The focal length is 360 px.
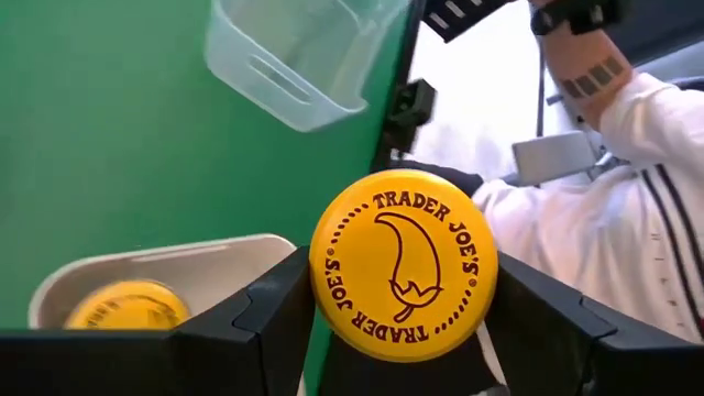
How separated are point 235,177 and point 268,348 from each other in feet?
0.846

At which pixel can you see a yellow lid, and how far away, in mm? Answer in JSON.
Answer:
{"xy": [402, 264], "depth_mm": 86}

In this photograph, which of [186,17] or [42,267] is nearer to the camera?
[42,267]

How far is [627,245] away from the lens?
359mm

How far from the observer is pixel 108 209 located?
0.811 ft

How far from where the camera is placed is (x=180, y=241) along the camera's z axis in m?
0.271

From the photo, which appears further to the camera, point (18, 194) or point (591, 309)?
point (18, 194)

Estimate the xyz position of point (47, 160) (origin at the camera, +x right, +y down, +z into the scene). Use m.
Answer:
(-0.202, -0.027, 0.232)

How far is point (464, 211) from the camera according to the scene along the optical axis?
0.087 metres

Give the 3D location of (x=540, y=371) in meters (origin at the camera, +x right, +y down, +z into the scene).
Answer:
(0.034, 0.031, 0.065)

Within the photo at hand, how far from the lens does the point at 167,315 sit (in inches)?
6.28

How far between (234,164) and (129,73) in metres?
0.102

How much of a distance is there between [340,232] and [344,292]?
14 millimetres

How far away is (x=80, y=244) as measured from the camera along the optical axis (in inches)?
9.27

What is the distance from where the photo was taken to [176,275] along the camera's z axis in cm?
26.5

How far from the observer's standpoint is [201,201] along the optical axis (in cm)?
28.3

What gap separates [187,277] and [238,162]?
0.102m
